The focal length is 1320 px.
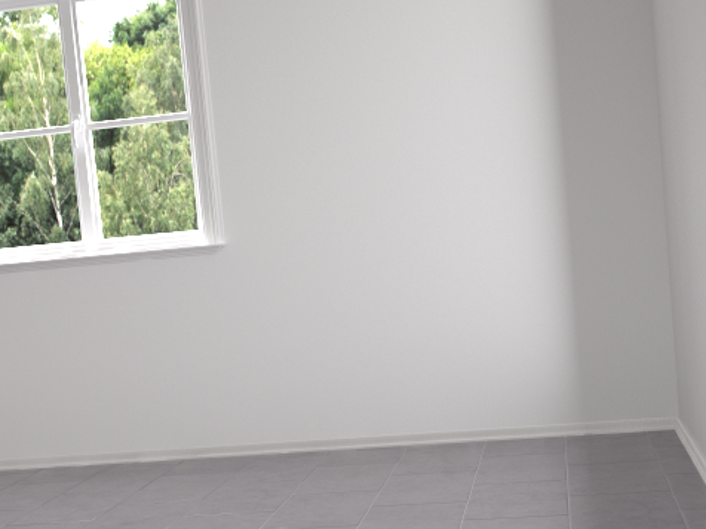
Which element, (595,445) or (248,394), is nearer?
(595,445)

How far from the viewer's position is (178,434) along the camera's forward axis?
5.30 meters

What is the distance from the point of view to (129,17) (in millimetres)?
5482

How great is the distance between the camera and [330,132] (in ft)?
16.9

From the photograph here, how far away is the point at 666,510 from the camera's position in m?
3.67

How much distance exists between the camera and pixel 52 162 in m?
5.56

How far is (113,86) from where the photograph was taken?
550cm

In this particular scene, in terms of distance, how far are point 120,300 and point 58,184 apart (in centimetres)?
62

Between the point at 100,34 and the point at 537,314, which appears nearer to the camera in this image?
the point at 537,314

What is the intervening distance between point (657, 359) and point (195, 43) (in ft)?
7.13

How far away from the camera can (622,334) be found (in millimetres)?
5024

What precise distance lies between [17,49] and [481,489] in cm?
281

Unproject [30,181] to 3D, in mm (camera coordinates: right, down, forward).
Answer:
(-1370, -351, 5573)

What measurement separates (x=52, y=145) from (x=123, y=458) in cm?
136

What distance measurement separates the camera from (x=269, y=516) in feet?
13.3

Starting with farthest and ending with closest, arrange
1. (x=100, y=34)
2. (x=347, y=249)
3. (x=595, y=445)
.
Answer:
1. (x=100, y=34)
2. (x=347, y=249)
3. (x=595, y=445)

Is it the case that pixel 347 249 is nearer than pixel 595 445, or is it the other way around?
pixel 595 445

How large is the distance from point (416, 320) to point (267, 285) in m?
0.61

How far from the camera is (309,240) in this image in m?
5.19

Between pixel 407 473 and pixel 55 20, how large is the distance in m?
2.46

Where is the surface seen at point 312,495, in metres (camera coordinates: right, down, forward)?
(-0.14, 0.77, 4.31)

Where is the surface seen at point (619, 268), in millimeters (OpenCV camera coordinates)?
(1004, 20, 5017)

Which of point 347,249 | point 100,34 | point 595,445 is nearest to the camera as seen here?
point 595,445
